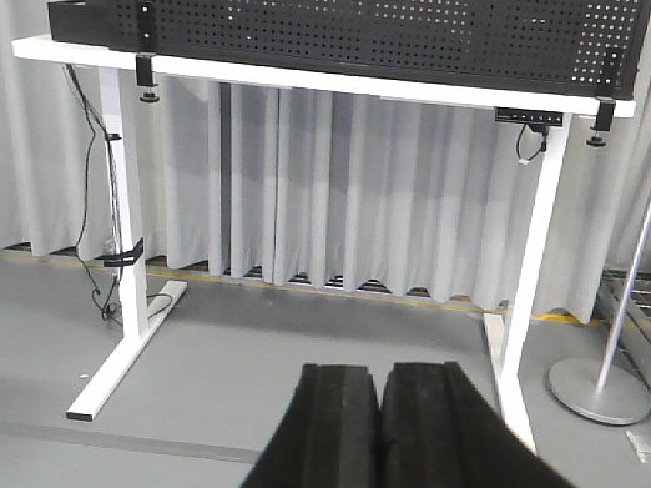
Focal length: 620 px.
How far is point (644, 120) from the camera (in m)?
1.945
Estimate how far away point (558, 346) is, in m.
1.948
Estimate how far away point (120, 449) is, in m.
1.359
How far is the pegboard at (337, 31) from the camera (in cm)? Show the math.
True size ~ 98.1 cm
Opposite edges: (114, 31), (644, 31)
Size in pixels = 644 - 114 = 530 px
Depth = focal length * true size / size in pixels = 620 * 98.1 / 530 = 114.8 cm
